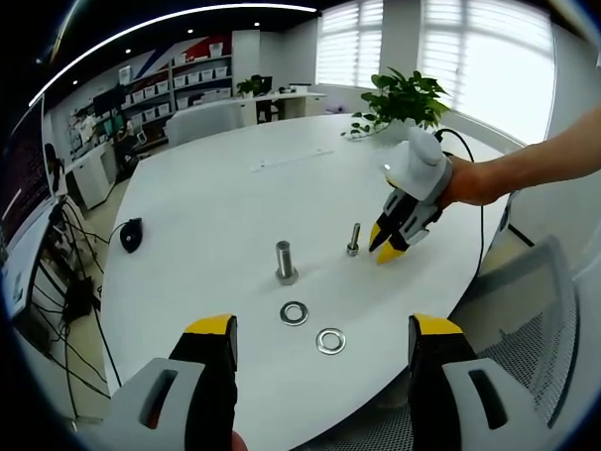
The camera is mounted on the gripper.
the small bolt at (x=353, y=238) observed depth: 12.7 inches.
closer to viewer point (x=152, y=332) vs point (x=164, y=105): Point (x=152, y=332).
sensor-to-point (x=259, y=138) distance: 33.6 inches.
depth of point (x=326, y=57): 117.5 inches.
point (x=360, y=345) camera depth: 8.7 inches.
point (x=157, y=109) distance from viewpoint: 115.8 inches.
